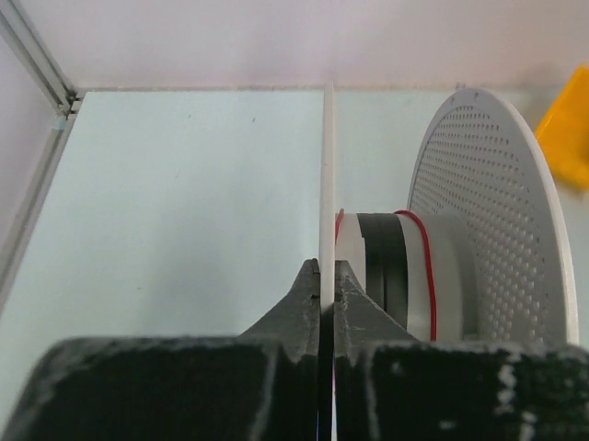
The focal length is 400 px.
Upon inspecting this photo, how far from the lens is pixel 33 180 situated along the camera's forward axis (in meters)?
0.583

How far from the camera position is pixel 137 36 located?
1.970 feet

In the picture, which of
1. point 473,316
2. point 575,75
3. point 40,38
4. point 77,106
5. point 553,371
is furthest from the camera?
point 77,106

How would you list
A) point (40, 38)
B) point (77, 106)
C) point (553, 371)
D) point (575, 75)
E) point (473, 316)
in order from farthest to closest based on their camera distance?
point (77, 106) → point (40, 38) → point (575, 75) → point (473, 316) → point (553, 371)

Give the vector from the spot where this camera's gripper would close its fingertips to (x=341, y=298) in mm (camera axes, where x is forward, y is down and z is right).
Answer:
(-45, 1, -1)

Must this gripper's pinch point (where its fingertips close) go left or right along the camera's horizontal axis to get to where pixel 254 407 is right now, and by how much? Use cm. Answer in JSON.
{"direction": "left", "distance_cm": 1.7}

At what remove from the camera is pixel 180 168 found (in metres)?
0.570

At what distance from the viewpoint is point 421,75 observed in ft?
2.136

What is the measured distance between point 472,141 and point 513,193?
0.043 metres

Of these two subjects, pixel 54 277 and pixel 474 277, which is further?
pixel 54 277

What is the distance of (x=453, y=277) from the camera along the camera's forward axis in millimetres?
155

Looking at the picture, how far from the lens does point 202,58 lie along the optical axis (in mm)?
629

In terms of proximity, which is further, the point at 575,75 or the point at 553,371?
the point at 575,75

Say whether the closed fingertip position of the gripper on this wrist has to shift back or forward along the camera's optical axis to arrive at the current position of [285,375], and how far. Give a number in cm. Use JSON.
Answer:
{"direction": "back", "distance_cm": 10.8}

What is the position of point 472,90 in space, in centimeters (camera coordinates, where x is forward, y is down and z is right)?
(16.3, -5.6, 7.6)

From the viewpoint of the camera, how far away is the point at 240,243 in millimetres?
503

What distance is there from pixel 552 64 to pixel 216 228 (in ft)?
2.029

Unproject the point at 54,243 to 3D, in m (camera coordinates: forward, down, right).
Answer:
(0.509, 0.029, -0.289)

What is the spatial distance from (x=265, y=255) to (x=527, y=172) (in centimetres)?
39.4

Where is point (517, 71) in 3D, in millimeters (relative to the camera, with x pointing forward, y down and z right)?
(645, -259, 385)

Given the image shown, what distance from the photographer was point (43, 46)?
2.020 feet

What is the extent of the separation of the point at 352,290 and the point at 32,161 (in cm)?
64.8

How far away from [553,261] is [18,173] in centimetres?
67.0

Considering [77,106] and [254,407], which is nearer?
[254,407]

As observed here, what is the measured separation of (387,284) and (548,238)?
0.064m

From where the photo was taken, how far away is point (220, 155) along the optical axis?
582 mm

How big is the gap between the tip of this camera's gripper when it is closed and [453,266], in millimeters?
52
